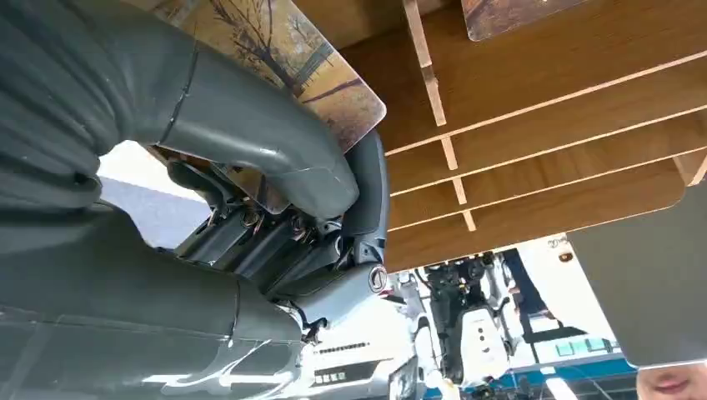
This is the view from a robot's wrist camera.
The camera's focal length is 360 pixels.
Estimate the true distance between the point at (584,248) and the point at (504,303). Answer: ~2.07 metres.
Estimate the true distance between the point at (373,330) and the point at (413,383). Answer: ~2.02 metres.
Estimate the true distance between the point at (403,280) and the point at (475,366). Answer: ~0.58 metres.
distance camera the point at (413,383) Answer: ~5.44 metres.
